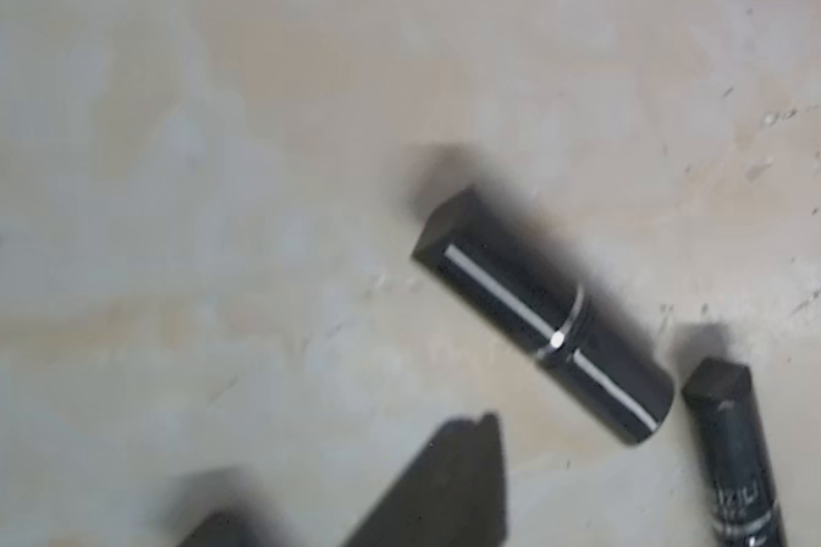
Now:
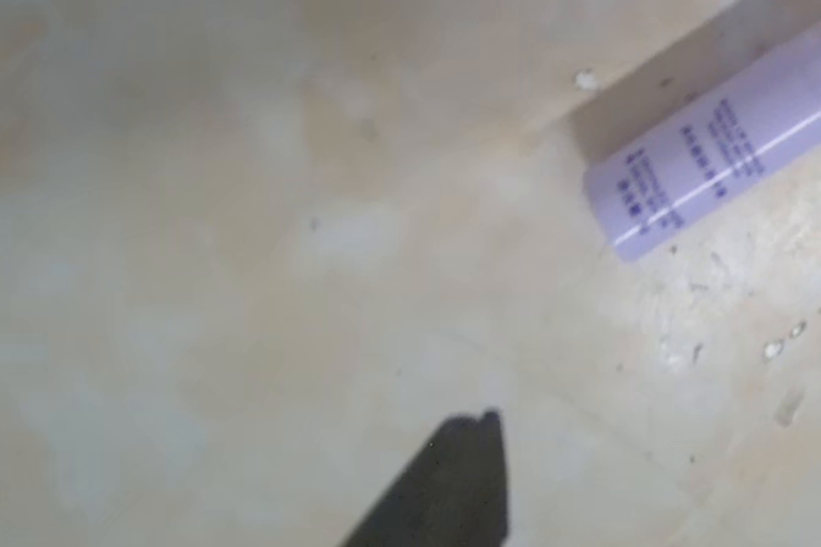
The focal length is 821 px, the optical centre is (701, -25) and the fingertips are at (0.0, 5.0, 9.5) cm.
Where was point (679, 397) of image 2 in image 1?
[702, 118]
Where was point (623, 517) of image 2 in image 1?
[630, 186]
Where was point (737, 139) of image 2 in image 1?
out of view
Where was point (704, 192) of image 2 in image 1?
out of view
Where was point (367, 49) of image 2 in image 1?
out of view
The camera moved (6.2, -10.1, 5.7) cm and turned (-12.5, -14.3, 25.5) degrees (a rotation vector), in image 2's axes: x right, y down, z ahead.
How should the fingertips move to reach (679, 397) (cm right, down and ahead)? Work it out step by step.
Match in image 1: (702, 118)
Lens distortion: small
With the camera's turn undone = (702, 118) rotated by (12.5, 14.3, -25.5) degrees = (928, -117)
Shift in y = -117 − 397 = -514 px
Pixels from centre = -117 − (-25) = -92 px
Depth = (focal length × move down − pixels from centre × move ahead) ÷ shift = (821 × (-10.1) − (-92) × 5.7) ÷ (-514) = (-8292.1 − (-524.4)) ÷ (-514) = -7767.7 ÷ (-514) = 15.1 cm
Right of the camera ≈ -0.4 cm
Down from the camera ≈ 7.2 cm
Offset = (right, down, depth) − fingertips = (-0.4, 7.2, 15.1) − (0.0, 5.0, 9.5) = (-0.4, 2.2, 5.6) cm
Between the fingers? no
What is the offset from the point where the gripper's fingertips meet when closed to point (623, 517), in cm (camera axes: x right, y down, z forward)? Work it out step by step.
Match in image 1: (630, 186)
Lens distortion: small
With the camera's turn undone = (630, 186) rotated by (12.5, 14.3, -25.5) degrees = (888, -26)
Shift in y = -26 − 517 = -543 px
Pixels from centre = -26 − (-25) = -1 px
Depth = (focal length × move down − pixels from centre × move ahead) ÷ shift = (821 × (-10.1) − (-1) × 5.7) ÷ (-543) = (-8292.1 − (-5.7)) ÷ (-543) = -8286.4 ÷ (-543) = 15.3 cm
Right of the camera ≈ -1.5 cm
Down from the camera ≈ 9.5 cm
Offset = (right, down, depth) − fingertips = (-1.5, 9.5, 15.3) − (0.0, 5.0, 9.5) = (-1.5, 4.5, 5.8) cm
Between the fingers? no
